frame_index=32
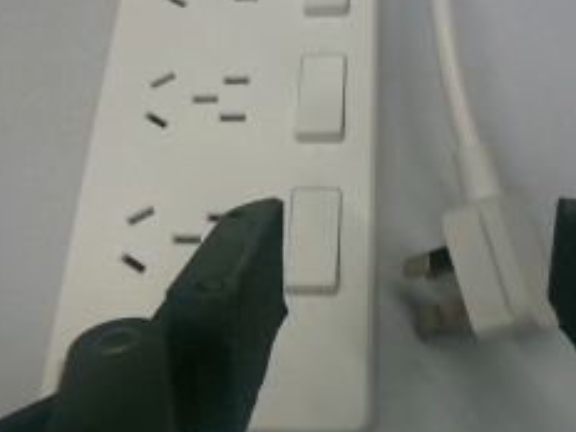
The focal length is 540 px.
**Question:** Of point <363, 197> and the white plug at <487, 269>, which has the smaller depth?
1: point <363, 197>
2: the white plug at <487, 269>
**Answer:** 2

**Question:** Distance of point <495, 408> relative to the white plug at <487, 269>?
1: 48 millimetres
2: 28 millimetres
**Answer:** 1

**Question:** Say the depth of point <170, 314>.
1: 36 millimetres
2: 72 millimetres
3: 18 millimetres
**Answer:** 2

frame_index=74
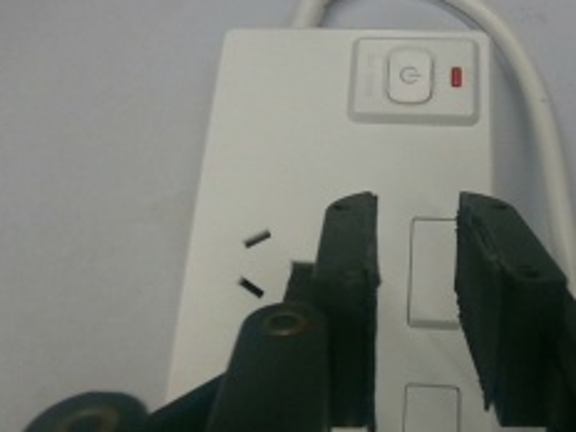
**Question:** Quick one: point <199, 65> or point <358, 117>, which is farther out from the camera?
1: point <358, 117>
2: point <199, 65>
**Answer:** 2

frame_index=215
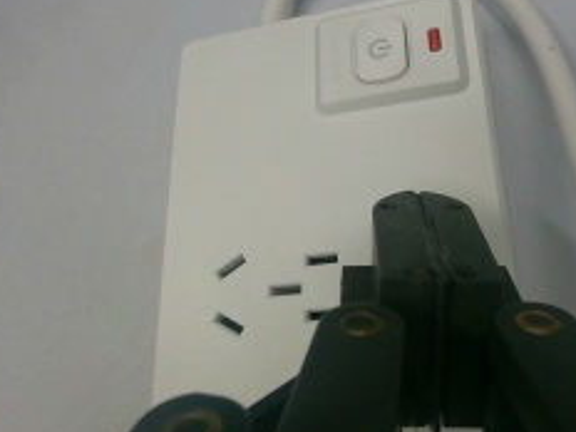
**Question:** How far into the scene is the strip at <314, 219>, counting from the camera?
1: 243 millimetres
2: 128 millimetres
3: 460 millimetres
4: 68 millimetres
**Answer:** 2

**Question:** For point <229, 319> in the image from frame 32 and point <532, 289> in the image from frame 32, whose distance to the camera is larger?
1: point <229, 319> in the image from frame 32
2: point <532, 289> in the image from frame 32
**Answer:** 2

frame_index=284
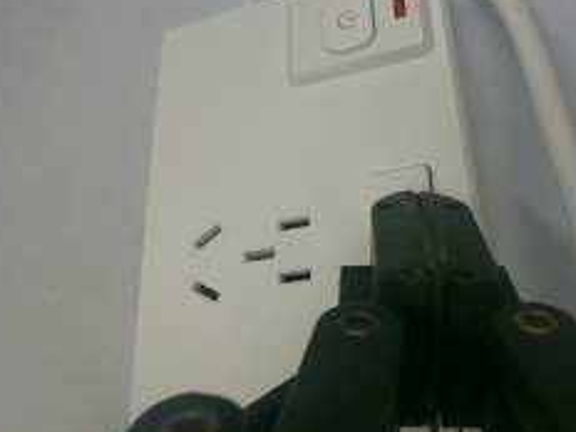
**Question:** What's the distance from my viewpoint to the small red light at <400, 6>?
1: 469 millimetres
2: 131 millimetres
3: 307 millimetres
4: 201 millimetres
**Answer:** 2

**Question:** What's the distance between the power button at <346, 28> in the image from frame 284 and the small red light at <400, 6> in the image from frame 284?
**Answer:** 15 millimetres

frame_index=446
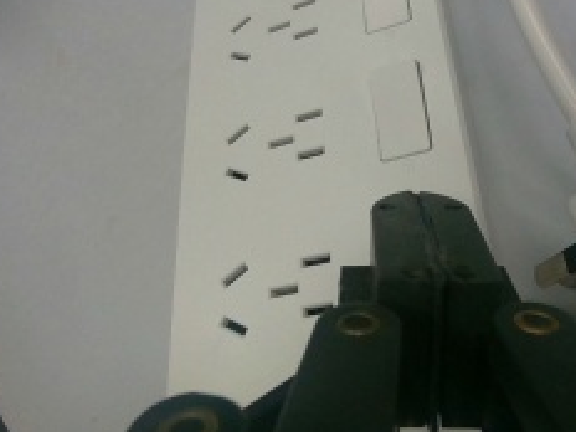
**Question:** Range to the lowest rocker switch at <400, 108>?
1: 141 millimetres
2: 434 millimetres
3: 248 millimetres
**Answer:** 1

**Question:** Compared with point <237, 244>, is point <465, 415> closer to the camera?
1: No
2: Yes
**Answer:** 2

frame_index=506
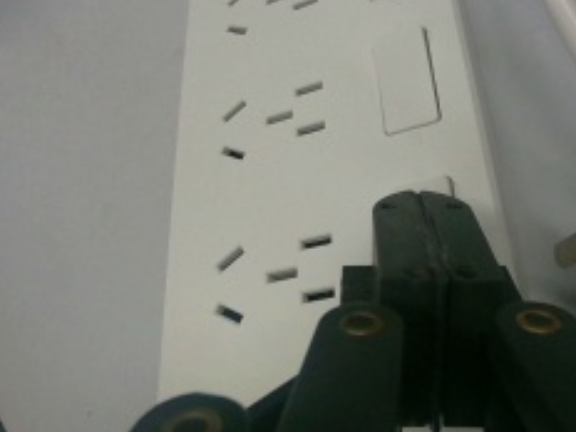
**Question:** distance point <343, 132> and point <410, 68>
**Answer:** 23 millimetres

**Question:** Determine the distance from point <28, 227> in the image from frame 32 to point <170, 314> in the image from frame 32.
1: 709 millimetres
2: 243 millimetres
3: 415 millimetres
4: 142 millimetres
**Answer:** 4

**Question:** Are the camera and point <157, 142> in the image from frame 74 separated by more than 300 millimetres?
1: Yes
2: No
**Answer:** 2

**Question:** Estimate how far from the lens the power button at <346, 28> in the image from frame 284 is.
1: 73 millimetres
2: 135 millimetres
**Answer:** 2

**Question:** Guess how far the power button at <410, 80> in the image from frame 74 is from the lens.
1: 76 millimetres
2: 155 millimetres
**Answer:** 2

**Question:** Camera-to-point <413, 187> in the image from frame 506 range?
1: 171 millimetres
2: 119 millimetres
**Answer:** 2

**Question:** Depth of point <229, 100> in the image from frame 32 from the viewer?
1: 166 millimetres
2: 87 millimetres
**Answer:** 1

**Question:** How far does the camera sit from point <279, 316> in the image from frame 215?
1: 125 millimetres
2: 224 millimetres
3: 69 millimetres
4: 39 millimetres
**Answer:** 1

